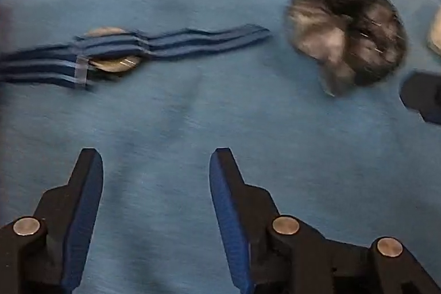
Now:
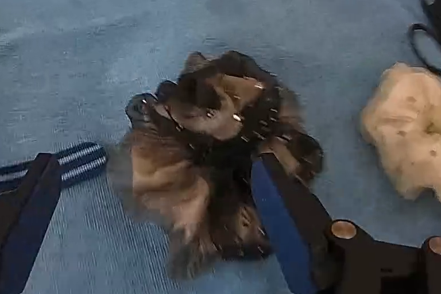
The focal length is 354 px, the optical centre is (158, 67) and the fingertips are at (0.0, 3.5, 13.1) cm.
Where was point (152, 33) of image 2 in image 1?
out of view
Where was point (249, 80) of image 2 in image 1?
out of view
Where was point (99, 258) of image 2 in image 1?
[273, 87]
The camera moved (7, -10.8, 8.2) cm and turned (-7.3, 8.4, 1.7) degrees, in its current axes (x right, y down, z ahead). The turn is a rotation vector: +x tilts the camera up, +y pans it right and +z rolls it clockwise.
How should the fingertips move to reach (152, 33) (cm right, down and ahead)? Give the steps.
In image 1: out of view, so can't triangulate
Depth by eye ≈ 22.6 cm
Right of the camera = (x − centre x) × depth ÷ focal length = (152 − 158) × 22.6 ÷ 354 = -0.4 cm
Down from the camera = (y − centre y) × depth ÷ focal length = (33 − 67) × 22.6 ÷ 354 = -2.2 cm
From the fingertips = (right, down, depth) − fingertips = (-0.4, -2.2, 22.6) − (0.0, 3.5, 13.1) = (-0.4, -5.7, 9.5) cm
Would closing now pinch that exact spot? no
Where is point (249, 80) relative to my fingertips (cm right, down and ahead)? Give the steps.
In image 1: out of view, so can't triangulate
Depth by eye ≈ 14.3 cm
Right of the camera = (x − centre x) × depth ÷ focal length = (249 − 158) × 14.3 ÷ 354 = 3.7 cm
Down from the camera = (y − centre y) × depth ÷ focal length = (80 − 67) × 14.3 ÷ 354 = 0.5 cm
From the fingertips = (right, down, depth) − fingertips = (3.7, 0.5, 14.3) − (0.0, 3.5, 13.1) = (3.7, -3.0, 1.2) cm
Would closing now pinch that exact spot? no
